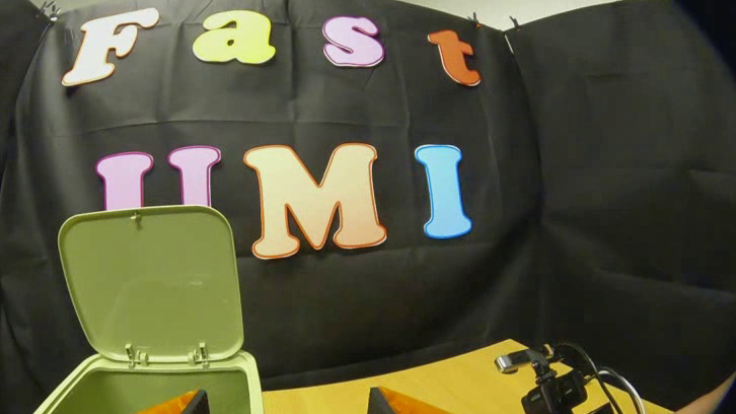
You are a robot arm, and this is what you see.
Need depth of point [299, 267] from the camera.
=> about 0.716m
Give the depth of point [204, 159] relative to the camera.
=> about 0.646m
How far does the camera sit from point [159, 26]?
=> about 0.642m
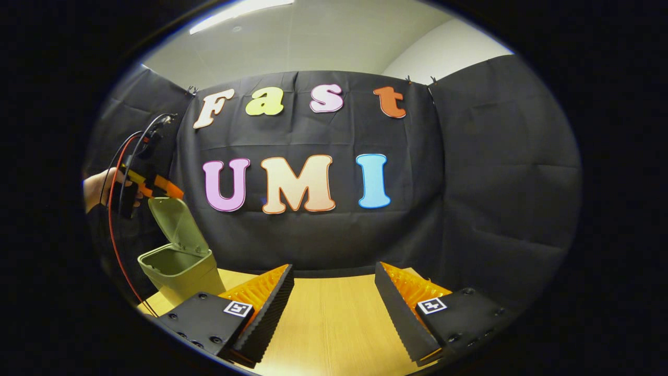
Need depth of the pale wooden worktop at [334, 318] from the camera.
=> about 0.436m
Give the depth of point [290, 316] relative to the camera.
=> about 0.441m
How far does the camera sit from point [420, 178]?
=> about 0.886m
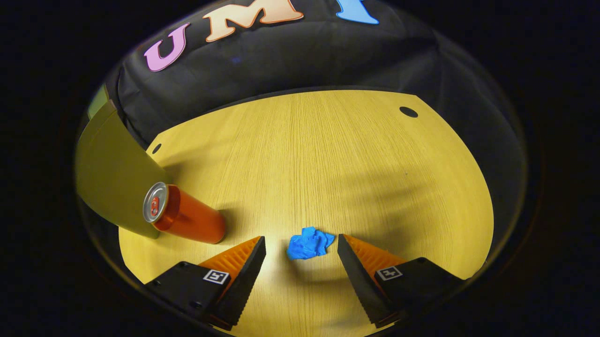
Need depth of point [360, 79] from the camera.
=> about 0.459m
Give the depth of the blue crumpled paper at [309, 243] relative to the camera.
=> about 0.167m
How far does the camera sit from the red can at [185, 215]?
=> about 0.125m
